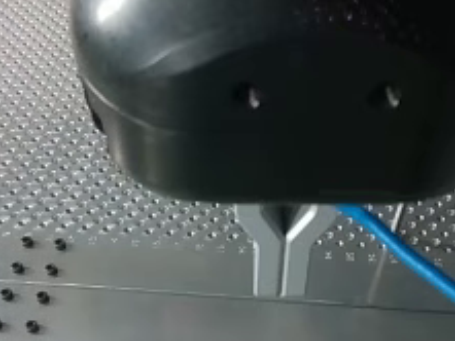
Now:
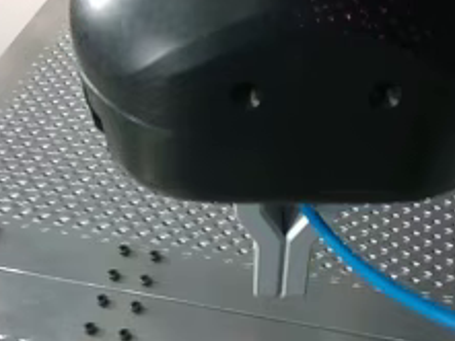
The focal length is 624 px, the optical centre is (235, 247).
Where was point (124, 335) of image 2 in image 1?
[32, 327]
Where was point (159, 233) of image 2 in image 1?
[63, 221]
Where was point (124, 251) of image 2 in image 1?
[27, 243]
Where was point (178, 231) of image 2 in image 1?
[82, 217]
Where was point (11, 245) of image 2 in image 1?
out of view
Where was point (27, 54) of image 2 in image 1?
out of view
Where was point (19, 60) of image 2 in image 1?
out of view
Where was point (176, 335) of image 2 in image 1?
[85, 321]
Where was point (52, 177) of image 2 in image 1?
out of view
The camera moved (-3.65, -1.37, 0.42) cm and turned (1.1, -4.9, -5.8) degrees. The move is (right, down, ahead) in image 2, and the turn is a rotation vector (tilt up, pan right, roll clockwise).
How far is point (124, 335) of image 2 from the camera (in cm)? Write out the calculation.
In image 1: (32, 327)
Lens distortion: small
Without the rotation = (32, 327) rotated by (-1.1, 4.9, 5.8) degrees = (82, 319)
Shift in x = 82 − 124 = -42 px
Pixels from centre = 82 − 235 = -153 px
Depth = (focal length × move right − pixels from centre × move ahead) ÷ shift = (624 × (-3.65) − (-153) × 0.42) ÷ (-42) = (-2277.6 − (-64.26)) ÷ (-42) = -2213.34 ÷ (-42) = 52.7 cm
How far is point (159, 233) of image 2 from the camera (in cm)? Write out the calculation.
In image 1: (63, 221)
Lens distortion: small
Without the rotation = (63, 221) rotated by (-1.1, 4.9, 5.8) degrees = (122, 219)
Shift in x = 122 − 159 = -37 px
Pixels from centre = 122 − 235 = -113 px
Depth = (focal length × move right − pixels from centre × move ahead) ÷ shift = (624 × (-3.65) − (-113) × 0.42) ÷ (-37) = (-2277.6 − (-47.46)) ÷ (-37) = -2230.14 ÷ (-37) = 60.3 cm
